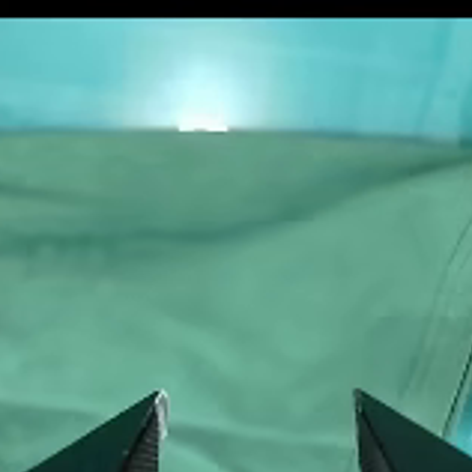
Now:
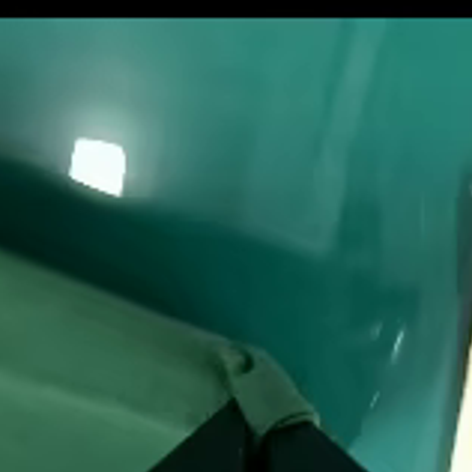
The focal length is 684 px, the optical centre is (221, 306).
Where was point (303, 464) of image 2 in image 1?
on the gripper
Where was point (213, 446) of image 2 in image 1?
on the gripper
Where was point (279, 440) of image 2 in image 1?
on the gripper
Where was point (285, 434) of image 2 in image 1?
on the gripper
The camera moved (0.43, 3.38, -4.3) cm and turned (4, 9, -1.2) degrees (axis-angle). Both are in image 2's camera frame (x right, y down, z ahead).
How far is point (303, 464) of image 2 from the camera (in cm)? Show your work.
Same point in image 1: it moves with the camera, so can't triangulate
Estimated depth ≈ 12.3 cm
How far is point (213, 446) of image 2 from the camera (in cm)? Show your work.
Same point in image 1: it moves with the camera, so can't triangulate
Estimated depth ≈ 13.3 cm
